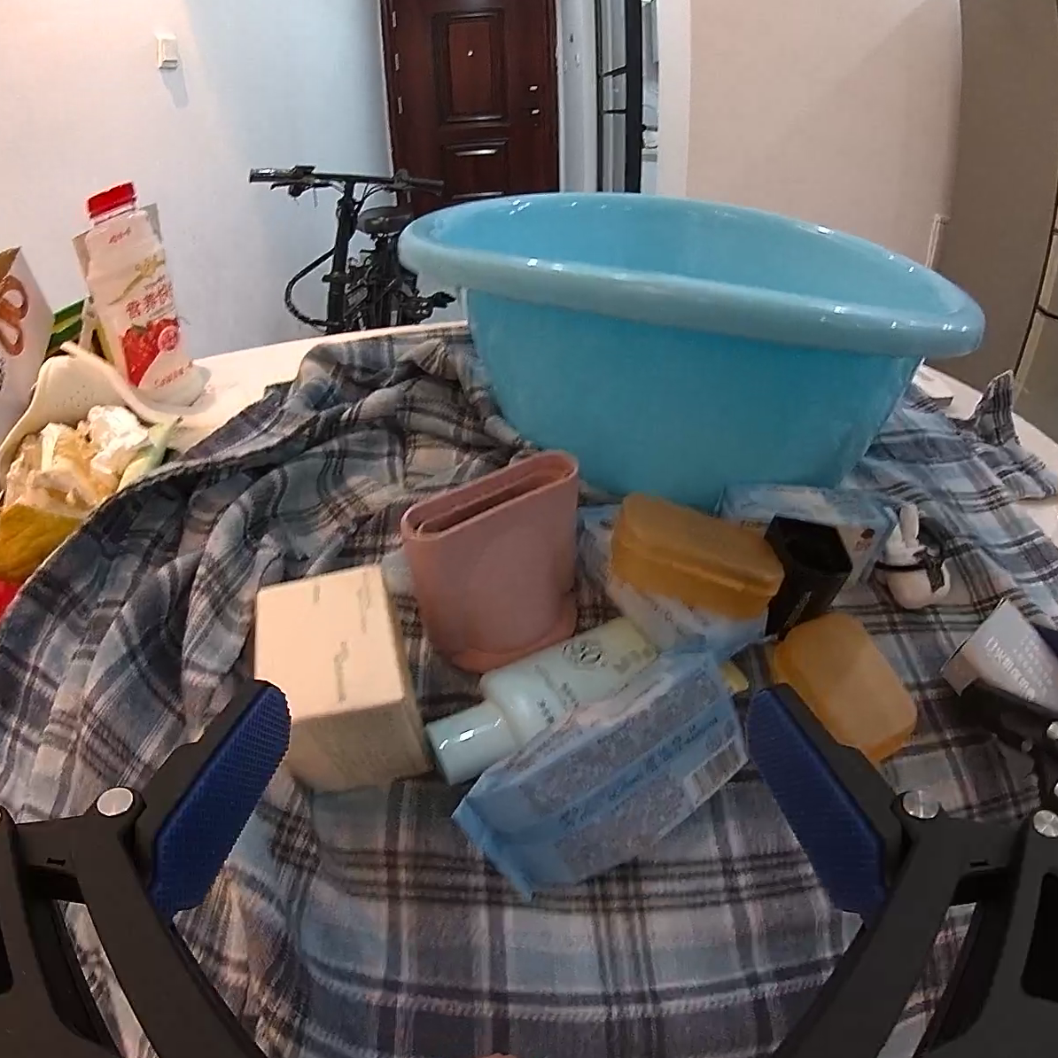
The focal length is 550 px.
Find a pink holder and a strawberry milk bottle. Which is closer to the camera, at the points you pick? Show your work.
Pink holder: at (491, 557), depth ≈ 17.0 cm
Strawberry milk bottle: at (132, 291), depth ≈ 29.0 cm
Compare the depths: 17.0 < 29.0
Closer: pink holder
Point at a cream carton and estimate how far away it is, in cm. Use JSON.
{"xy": [340, 672], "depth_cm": 13.7}
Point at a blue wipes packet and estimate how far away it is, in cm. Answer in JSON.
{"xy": [606, 779], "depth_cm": 13.1}
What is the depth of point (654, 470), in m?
0.216
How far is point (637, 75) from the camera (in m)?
1.640
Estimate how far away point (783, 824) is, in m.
0.141
